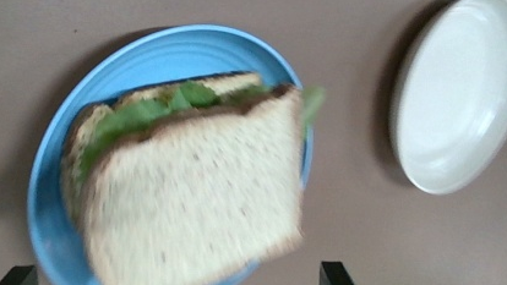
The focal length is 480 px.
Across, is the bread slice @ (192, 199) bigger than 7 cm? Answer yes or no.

Yes

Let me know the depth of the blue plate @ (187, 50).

30.1 cm

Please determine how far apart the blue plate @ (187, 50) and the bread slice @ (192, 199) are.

9.4 cm

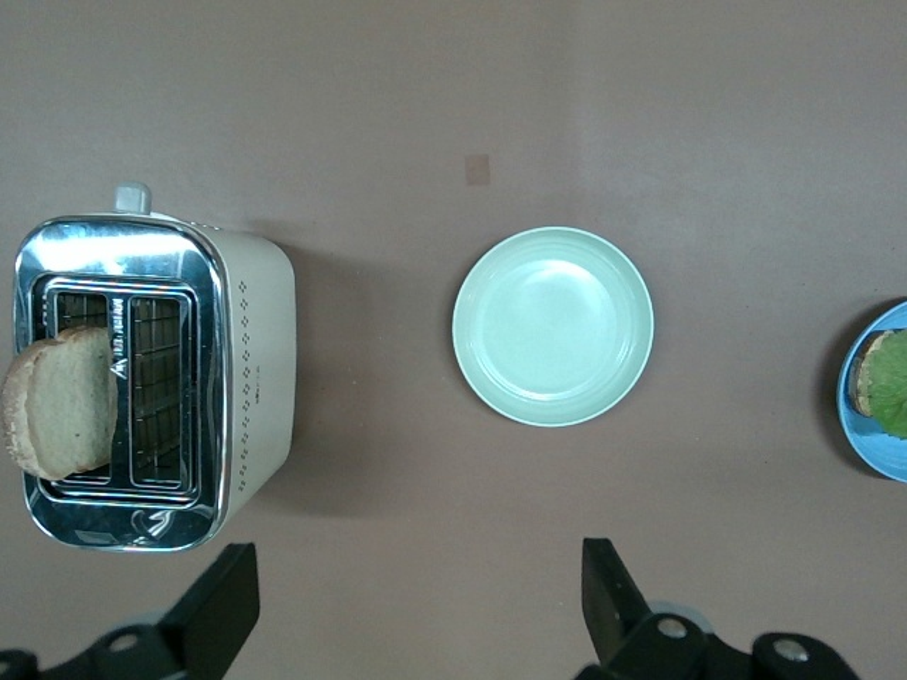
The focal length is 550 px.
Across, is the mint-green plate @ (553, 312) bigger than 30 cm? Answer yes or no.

No

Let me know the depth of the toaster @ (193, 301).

38.3 cm

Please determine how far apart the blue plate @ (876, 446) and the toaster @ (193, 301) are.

66.2 cm

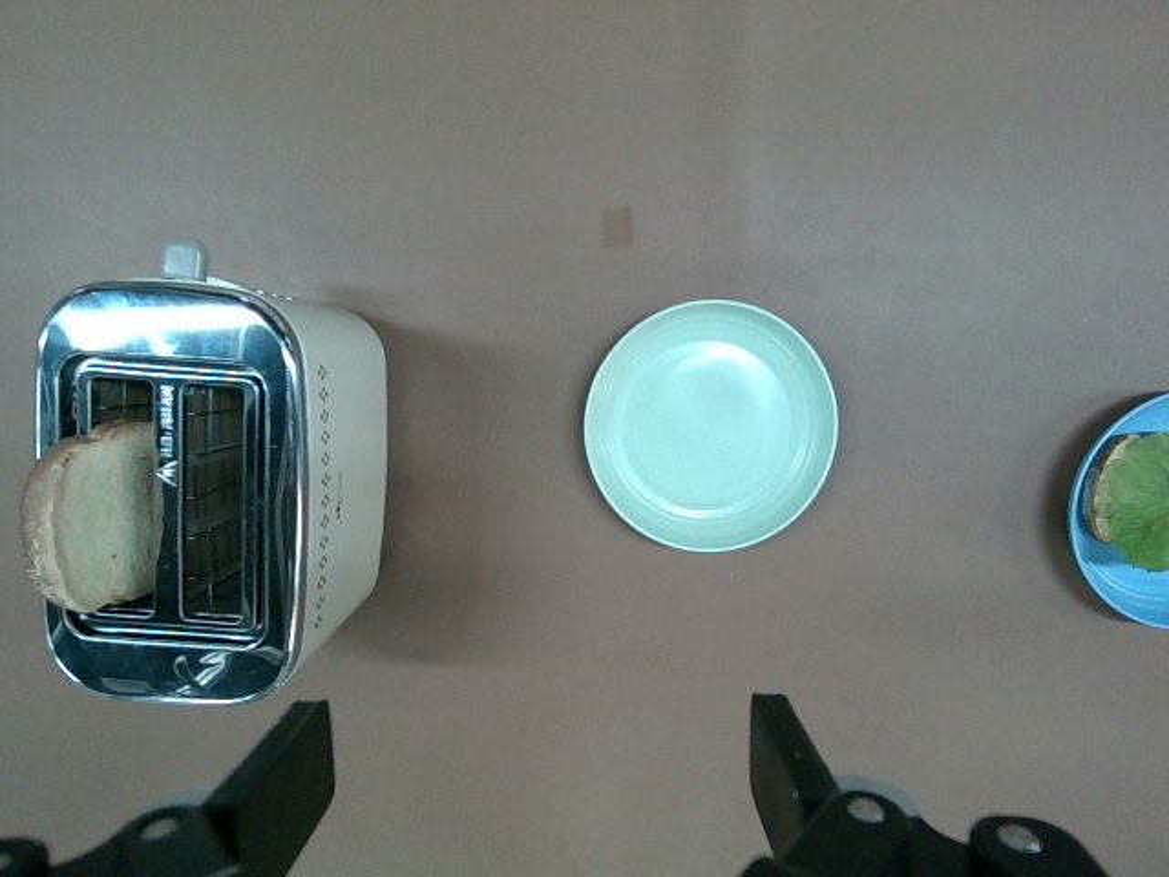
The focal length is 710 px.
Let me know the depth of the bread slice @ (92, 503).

38.3 cm

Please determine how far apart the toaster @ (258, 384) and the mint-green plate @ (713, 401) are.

33.3 cm

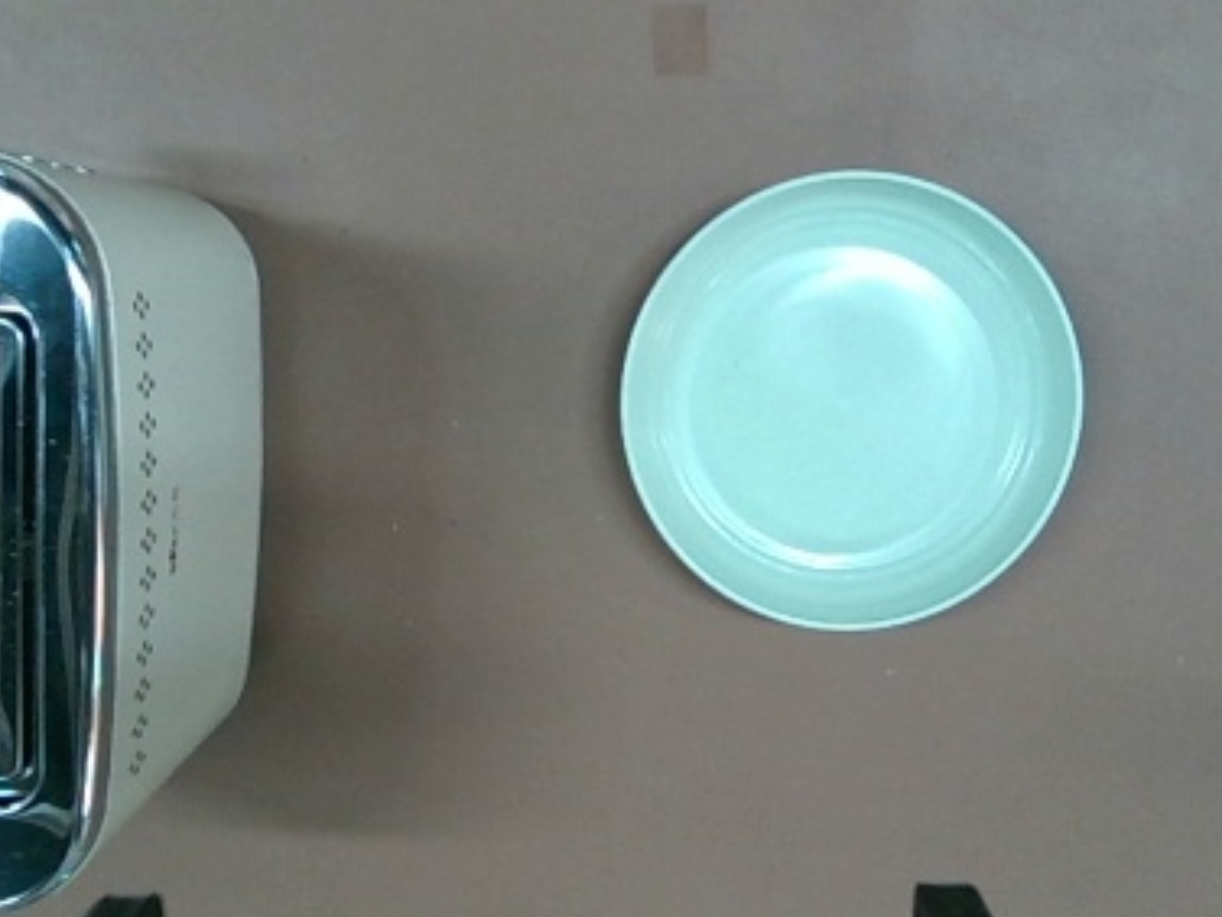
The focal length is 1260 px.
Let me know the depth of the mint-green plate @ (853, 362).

55.5 cm

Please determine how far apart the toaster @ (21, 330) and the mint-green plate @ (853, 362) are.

33.3 cm

